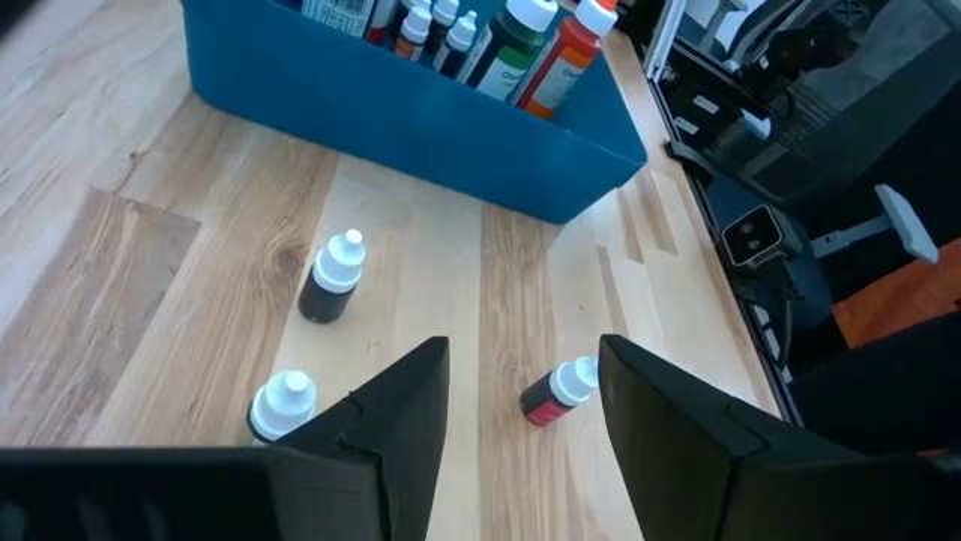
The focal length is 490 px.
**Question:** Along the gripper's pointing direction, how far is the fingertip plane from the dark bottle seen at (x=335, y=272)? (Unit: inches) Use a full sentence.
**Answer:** The remaining forward travel before the fingers are even with the dark bottle seen at (x=335, y=272) is 3.0 inches.

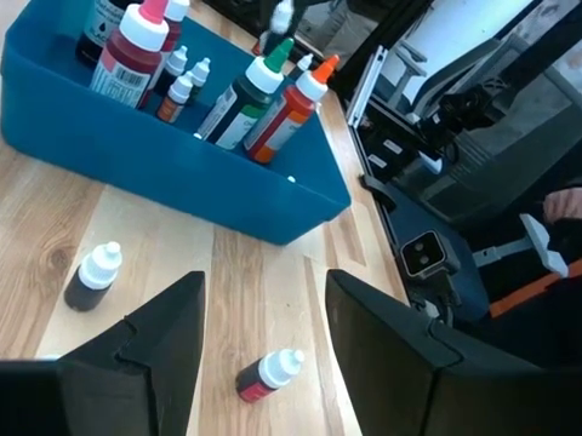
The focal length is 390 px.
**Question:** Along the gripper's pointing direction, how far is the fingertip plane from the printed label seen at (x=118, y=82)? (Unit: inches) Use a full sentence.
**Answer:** The remaining forward travel before the fingers are even with the printed label seen at (x=118, y=82) is 6.9 inches.

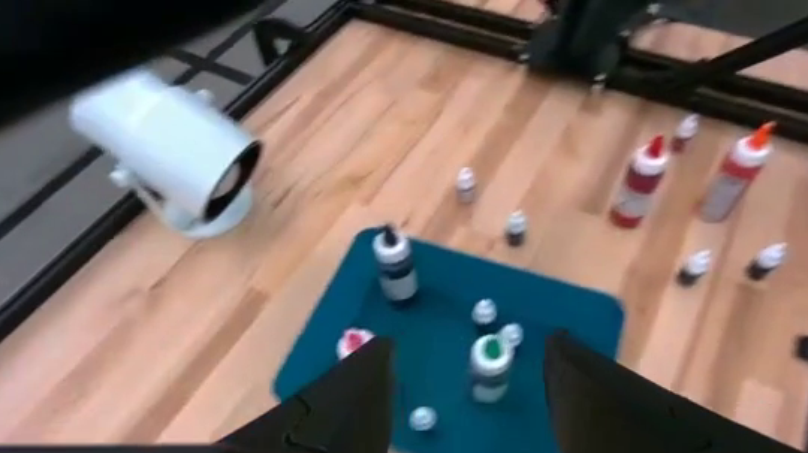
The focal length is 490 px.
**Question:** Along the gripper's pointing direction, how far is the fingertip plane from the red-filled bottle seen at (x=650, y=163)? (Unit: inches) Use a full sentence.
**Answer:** The remaining forward travel before the fingers are even with the red-filled bottle seen at (x=650, y=163) is 14.6 inches.

